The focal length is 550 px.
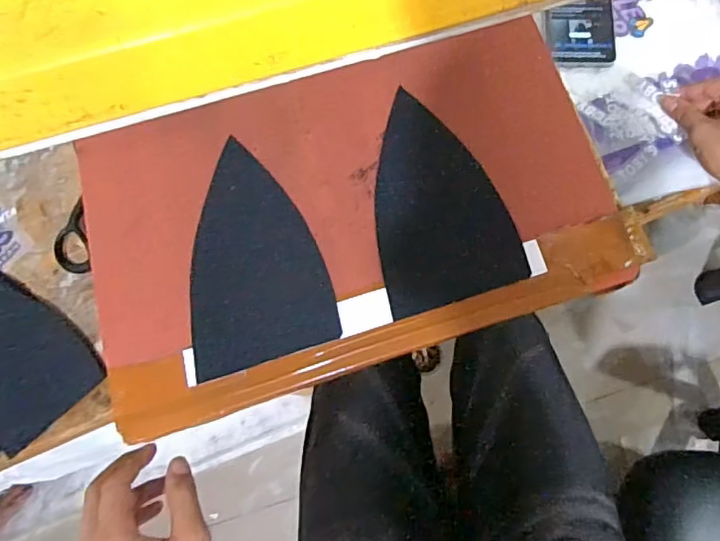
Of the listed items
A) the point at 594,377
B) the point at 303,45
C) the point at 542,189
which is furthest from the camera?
the point at 594,377

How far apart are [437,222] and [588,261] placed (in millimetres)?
112

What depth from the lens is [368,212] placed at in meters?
0.41

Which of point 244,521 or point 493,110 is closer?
point 493,110

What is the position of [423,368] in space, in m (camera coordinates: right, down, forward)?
(0.083, 0.120, 0.698)

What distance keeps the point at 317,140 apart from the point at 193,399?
20.4 cm

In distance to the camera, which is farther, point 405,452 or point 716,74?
point 405,452

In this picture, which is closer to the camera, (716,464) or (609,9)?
(609,9)

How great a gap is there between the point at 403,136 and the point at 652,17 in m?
0.37

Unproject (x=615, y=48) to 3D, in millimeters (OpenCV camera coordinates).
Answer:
(277, -241, 542)

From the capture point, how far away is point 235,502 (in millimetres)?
1308

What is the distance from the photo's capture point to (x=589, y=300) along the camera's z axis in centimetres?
122.9

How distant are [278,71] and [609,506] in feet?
1.99

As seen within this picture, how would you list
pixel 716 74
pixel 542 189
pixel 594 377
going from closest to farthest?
pixel 542 189 < pixel 716 74 < pixel 594 377

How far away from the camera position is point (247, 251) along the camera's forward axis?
1.387 ft

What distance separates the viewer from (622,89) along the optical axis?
20.79 inches

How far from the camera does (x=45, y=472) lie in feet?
4.39

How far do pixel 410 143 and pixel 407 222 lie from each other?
63 mm

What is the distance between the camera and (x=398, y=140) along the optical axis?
415mm

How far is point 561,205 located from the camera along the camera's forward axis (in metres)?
0.38

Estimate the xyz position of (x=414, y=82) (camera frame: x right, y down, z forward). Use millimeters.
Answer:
(44, -149, 417)

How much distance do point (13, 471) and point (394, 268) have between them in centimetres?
120.0

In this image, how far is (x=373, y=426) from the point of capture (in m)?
0.67
